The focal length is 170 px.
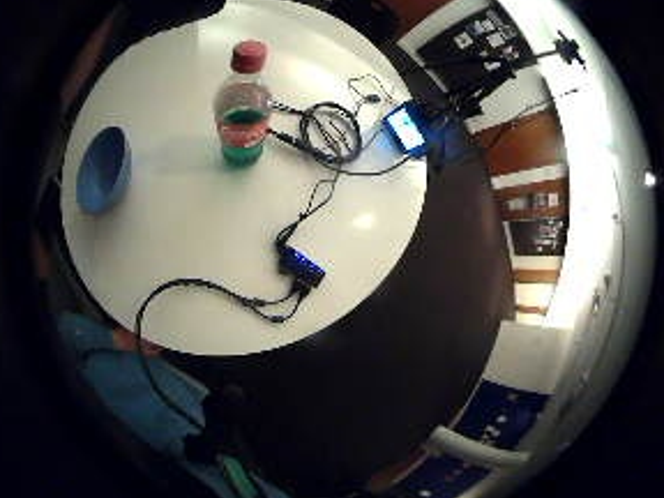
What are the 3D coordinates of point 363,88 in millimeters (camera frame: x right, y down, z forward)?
(90, -481, 385)

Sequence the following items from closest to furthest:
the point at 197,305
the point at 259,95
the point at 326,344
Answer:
the point at 259,95 < the point at 197,305 < the point at 326,344

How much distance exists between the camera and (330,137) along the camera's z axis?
1.099ft

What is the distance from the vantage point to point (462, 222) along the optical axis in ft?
2.829

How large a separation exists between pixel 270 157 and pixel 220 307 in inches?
11.28

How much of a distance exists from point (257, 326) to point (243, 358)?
0.526 meters

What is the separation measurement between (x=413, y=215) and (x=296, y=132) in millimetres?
357

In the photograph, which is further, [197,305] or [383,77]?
[383,77]

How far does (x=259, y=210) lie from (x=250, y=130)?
5.94 inches

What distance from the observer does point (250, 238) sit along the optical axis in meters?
0.282

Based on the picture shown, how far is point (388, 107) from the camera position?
413 mm

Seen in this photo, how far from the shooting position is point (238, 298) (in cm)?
26.0

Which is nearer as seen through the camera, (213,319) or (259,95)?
(259,95)

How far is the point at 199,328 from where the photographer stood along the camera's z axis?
23.6 centimetres

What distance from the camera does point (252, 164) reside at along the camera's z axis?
28.3cm

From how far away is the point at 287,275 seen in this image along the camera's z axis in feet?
0.996

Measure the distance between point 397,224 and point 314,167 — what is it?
0.238 m

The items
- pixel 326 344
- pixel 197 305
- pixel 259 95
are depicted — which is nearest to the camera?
pixel 259 95

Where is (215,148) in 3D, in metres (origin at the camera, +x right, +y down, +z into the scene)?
(-0.221, -0.180, 0.254)

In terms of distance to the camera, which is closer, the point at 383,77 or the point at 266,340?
the point at 266,340

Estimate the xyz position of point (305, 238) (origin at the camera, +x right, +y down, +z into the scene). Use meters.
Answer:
(-0.049, -0.019, 0.320)

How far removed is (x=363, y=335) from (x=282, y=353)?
0.329 meters

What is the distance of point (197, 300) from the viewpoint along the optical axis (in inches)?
9.41
